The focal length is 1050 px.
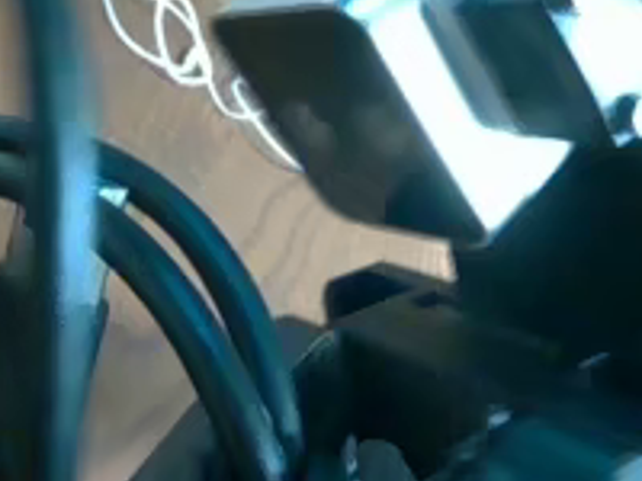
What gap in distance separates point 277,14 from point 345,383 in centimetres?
6.3

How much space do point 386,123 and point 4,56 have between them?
1.664 ft

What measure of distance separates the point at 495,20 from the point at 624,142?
2.3cm

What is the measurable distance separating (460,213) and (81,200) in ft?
0.194

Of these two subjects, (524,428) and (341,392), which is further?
(341,392)

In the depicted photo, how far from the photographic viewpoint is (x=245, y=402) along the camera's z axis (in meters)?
0.103

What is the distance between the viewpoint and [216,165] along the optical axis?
0.722 m

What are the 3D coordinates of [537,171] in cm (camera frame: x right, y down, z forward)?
(3.0, -1.0, 14.6)

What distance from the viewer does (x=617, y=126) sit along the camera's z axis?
132 mm

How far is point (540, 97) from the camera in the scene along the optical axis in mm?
133

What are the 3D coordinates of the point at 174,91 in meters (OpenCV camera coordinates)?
(-0.104, -0.106, 0.729)

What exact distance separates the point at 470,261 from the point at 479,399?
0.108 ft

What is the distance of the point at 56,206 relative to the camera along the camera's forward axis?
0.343ft

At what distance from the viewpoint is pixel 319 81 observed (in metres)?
0.146

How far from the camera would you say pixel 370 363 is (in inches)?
6.66

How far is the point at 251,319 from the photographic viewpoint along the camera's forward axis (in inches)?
4.28

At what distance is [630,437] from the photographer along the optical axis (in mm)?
133

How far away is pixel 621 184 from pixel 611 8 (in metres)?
0.029

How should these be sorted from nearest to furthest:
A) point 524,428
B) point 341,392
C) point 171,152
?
point 524,428, point 341,392, point 171,152

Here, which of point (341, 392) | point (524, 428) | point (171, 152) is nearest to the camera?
point (524, 428)

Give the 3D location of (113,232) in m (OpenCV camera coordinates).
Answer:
(-0.022, -0.001, 0.110)
